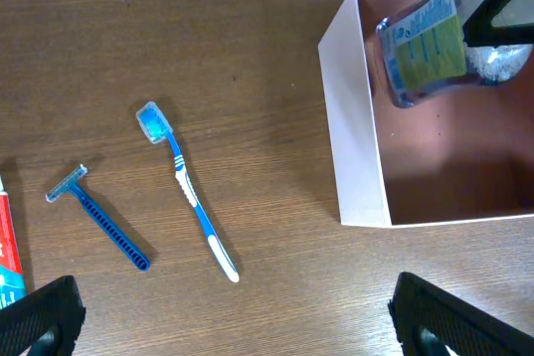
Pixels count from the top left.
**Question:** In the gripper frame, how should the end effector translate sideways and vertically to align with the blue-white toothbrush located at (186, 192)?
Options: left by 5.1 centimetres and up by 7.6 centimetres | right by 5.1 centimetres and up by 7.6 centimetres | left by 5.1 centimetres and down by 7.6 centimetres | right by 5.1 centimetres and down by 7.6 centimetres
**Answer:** left by 5.1 centimetres and down by 7.6 centimetres

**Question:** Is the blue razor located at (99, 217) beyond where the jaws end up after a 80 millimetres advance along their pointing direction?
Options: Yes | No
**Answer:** Yes

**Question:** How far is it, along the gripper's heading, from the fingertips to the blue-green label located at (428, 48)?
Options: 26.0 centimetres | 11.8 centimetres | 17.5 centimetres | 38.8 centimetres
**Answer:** 17.5 centimetres

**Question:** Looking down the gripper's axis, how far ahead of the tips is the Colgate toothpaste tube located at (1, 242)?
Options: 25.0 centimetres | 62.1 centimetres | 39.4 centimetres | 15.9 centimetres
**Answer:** 15.9 centimetres

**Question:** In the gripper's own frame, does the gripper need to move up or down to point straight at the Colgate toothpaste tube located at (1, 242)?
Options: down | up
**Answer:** down

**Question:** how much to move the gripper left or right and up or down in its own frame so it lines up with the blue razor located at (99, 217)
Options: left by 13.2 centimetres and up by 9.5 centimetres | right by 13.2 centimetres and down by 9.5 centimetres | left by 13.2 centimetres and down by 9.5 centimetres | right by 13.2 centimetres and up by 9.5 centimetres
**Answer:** left by 13.2 centimetres and down by 9.5 centimetres

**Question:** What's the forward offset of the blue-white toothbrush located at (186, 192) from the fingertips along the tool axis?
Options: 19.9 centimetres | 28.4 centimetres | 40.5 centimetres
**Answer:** 19.9 centimetres

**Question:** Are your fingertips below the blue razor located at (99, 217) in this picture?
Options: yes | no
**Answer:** yes

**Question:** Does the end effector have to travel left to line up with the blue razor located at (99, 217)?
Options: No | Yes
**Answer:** Yes

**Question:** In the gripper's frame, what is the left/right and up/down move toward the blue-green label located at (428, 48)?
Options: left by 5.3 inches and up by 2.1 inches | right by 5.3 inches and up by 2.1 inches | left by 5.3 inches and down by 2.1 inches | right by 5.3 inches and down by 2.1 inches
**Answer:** right by 5.3 inches and up by 2.1 inches

